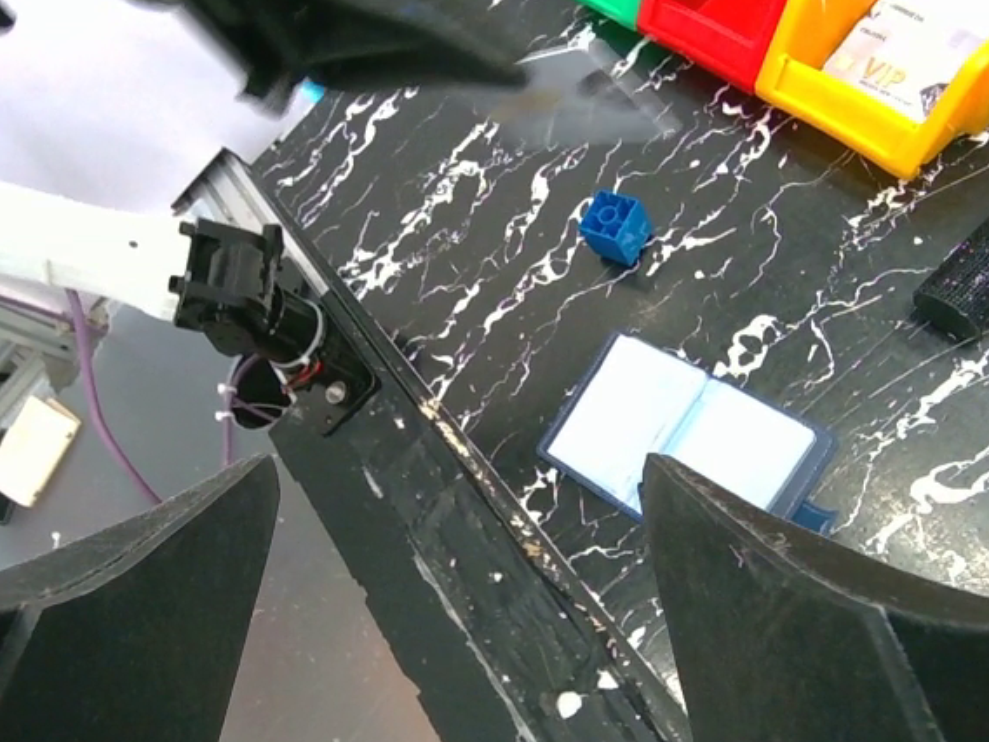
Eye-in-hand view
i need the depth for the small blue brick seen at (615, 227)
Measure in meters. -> 0.464 meters
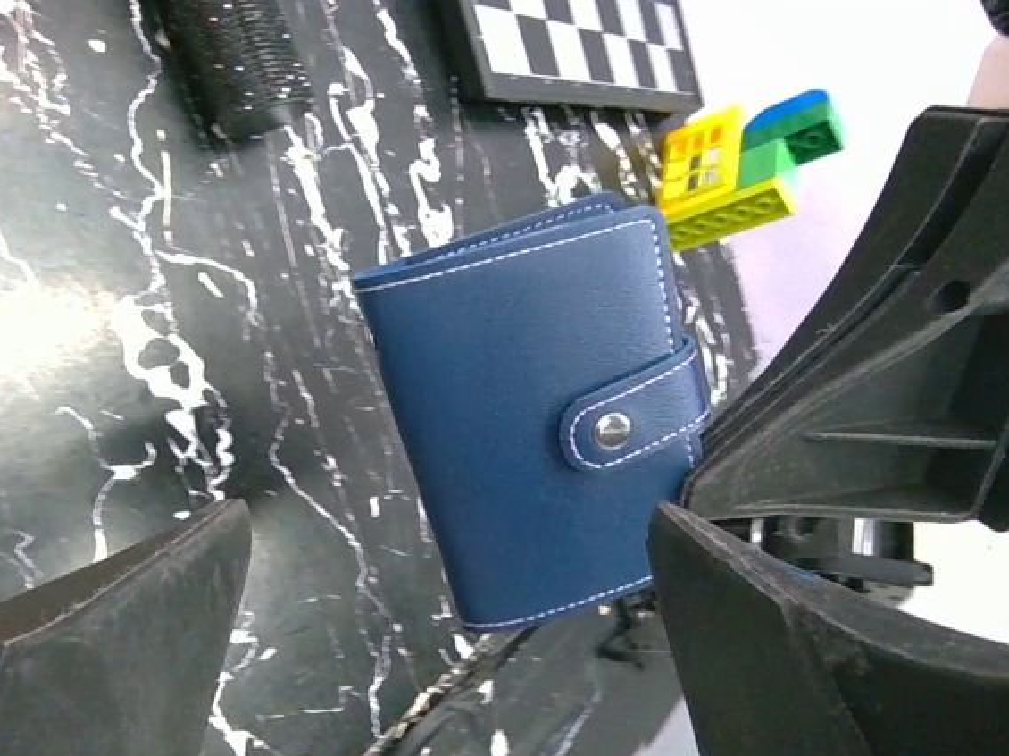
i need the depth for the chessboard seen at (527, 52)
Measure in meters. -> 0.406 meters
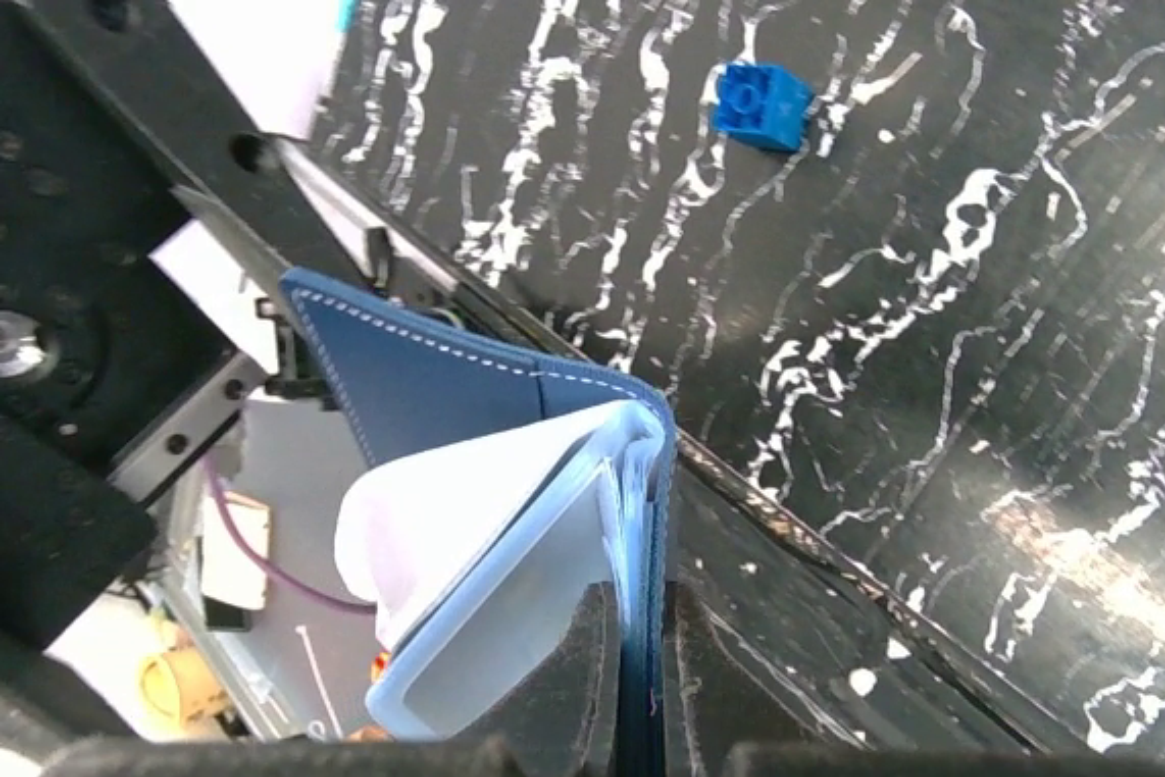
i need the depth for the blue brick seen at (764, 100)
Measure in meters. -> 0.402 meters
